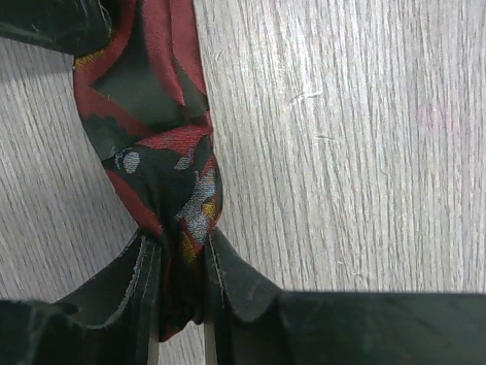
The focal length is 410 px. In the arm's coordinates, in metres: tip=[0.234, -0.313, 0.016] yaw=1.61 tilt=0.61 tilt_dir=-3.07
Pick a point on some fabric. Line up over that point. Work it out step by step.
Fabric: at (140, 89)
Going straight down, the gripper lands at: (181, 233)
Gap right in the image ≈ -0.012 m
Gap up in the image ≈ 0.053 m
Image right, in the arm's axes = (cos(yaw), sin(yaw)) = (cos(1.61), sin(1.61)) = (-0.039, 0.999)
Image up, in the arm's axes = (-sin(yaw), cos(yaw)) = (-0.999, -0.039)
Move = gap right · image right + gap up · image up = -0.012 · (-0.039, 0.999) + 0.053 · (-0.999, -0.039) = (-0.052, -0.014) m
New position = tip + move = (0.234, -0.313) + (-0.052, -0.014) = (0.182, -0.327) m
Length of the move = √((-0.052)² + (-0.014)²) = 0.054 m
Lined up already (within 0.02 m)? 0.054 ≥ 0.02, so no
